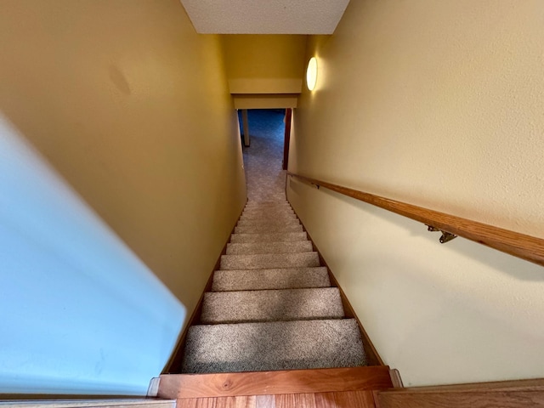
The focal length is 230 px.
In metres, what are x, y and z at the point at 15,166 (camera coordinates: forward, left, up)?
(0.48, 0.54, 0.08)

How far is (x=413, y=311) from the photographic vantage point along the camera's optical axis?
2.81 feet

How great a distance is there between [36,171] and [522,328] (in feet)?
3.73

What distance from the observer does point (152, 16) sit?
3.57 feet

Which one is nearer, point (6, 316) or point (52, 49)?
point (6, 316)

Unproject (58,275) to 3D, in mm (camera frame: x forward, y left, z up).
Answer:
(566, 529, -178)

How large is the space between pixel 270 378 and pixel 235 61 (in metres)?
3.73

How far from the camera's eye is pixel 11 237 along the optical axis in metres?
0.46

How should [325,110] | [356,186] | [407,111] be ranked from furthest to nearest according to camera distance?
[325,110] > [356,186] > [407,111]

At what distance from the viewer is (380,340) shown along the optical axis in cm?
110

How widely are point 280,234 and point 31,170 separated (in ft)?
8.65

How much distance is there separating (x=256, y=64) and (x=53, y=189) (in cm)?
350

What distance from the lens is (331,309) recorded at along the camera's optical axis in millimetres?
1543

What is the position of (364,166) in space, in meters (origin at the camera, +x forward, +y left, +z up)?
(1.22, -0.49, 0.20)

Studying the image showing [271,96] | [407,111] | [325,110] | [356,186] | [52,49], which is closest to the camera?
[52,49]

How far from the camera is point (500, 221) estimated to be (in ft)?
1.72

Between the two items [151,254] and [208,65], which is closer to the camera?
[151,254]

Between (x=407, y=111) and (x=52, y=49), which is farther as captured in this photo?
(x=407, y=111)

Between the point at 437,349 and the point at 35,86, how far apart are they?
1.34 metres

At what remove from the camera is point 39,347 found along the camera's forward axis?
53cm

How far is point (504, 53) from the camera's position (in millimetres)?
503

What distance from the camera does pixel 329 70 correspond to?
6.15 feet

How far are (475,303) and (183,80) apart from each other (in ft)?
5.80
